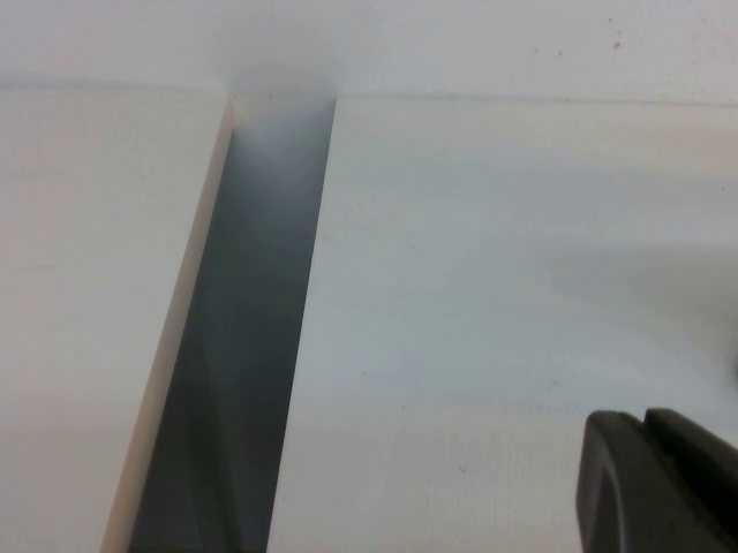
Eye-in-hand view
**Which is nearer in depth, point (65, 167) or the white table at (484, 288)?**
the white table at (484, 288)

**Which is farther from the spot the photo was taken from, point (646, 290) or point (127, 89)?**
point (127, 89)

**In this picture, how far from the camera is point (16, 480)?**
around 289 millimeters

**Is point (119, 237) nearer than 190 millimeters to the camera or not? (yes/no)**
no

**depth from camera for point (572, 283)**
around 392 millimeters

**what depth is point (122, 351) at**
around 346 millimeters

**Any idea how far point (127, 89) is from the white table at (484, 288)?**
around 374 millimeters

